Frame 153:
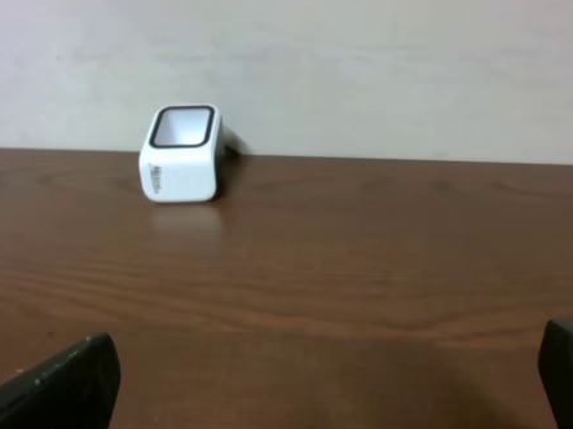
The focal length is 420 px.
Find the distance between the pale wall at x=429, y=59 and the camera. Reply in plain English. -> The pale wall at x=429, y=59 sits about 51.5 centimeters away.
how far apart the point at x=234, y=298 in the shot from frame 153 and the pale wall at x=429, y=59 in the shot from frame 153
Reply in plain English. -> I get 38.3 centimeters.
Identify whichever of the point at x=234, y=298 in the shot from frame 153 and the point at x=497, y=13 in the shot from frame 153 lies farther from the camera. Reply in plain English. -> The more distant is the point at x=497, y=13 in the shot from frame 153.
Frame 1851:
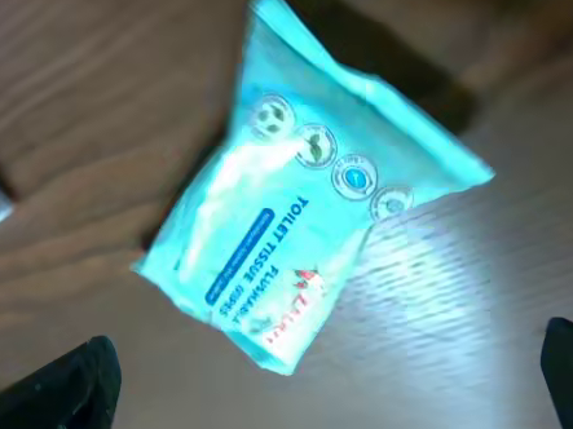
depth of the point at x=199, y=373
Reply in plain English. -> Close to 22.8 centimeters.
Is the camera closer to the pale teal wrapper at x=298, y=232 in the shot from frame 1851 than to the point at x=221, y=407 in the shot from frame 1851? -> yep
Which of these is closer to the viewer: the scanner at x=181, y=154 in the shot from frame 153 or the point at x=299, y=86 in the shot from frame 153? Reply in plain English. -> Pretty sure it's the scanner at x=181, y=154 in the shot from frame 153.
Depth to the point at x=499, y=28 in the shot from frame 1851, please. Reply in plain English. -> Depth: 12.8 centimeters.
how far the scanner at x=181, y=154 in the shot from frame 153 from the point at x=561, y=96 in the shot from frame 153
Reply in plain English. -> I get 47.8 centimeters.
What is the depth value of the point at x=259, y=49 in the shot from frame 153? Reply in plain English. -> Its depth is about 55.2 centimeters.
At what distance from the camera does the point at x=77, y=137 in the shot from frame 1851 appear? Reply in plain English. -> Roughly 18.1 centimeters from the viewpoint.
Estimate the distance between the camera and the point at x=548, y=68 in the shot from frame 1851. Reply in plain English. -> Looks like 13.0 centimeters.
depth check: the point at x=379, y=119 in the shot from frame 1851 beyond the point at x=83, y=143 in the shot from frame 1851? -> nope
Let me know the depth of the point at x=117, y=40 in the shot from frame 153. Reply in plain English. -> It's roughly 58.4 centimeters from the lens.
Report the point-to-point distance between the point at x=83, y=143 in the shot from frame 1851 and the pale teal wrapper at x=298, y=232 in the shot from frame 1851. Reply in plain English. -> Straight line: 10.3 centimeters.
